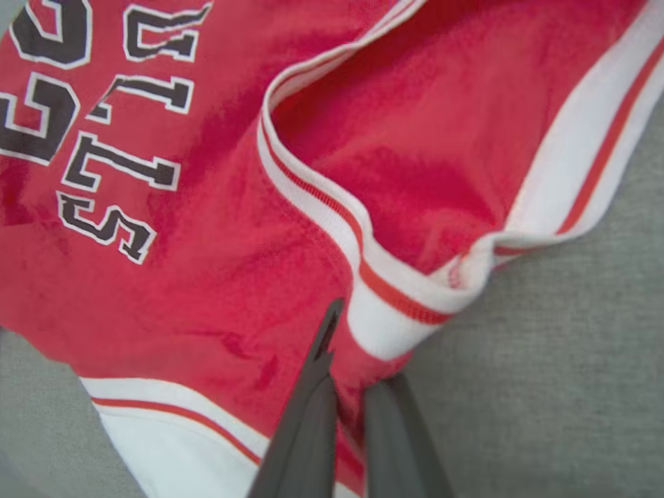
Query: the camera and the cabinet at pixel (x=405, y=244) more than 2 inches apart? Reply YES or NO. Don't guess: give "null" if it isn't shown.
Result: null
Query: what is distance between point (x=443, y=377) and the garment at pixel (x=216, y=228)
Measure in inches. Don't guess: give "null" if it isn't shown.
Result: 3.8
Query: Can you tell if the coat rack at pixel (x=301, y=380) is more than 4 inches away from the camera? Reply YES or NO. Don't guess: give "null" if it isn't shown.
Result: null
